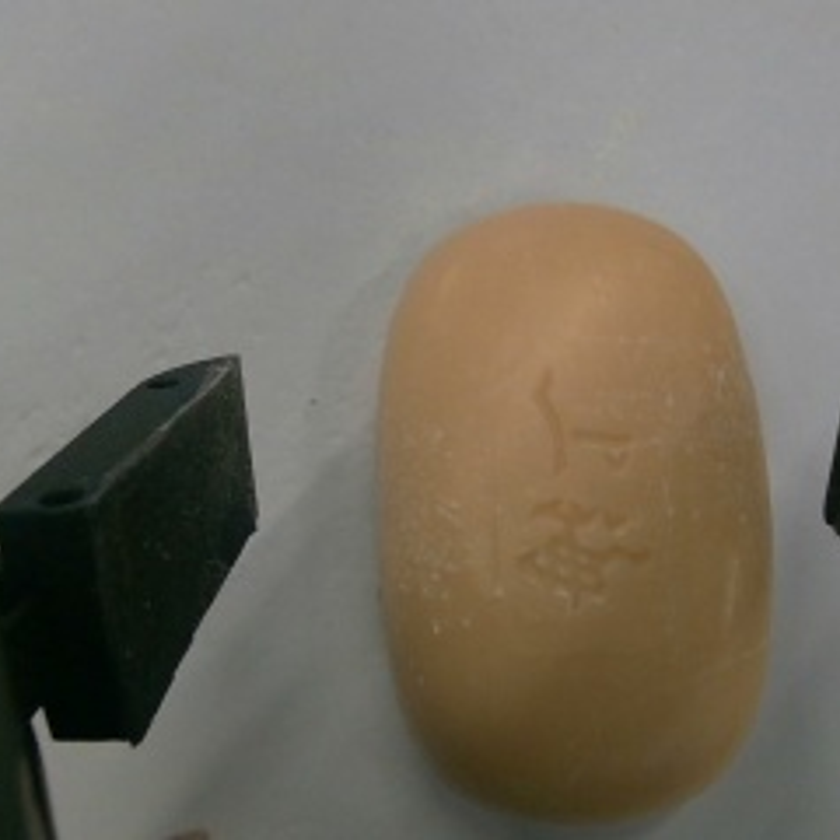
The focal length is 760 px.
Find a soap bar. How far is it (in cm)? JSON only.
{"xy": [572, 470], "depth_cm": 10.6}
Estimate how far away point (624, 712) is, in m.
0.10
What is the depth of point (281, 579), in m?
0.13
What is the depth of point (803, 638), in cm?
12.9
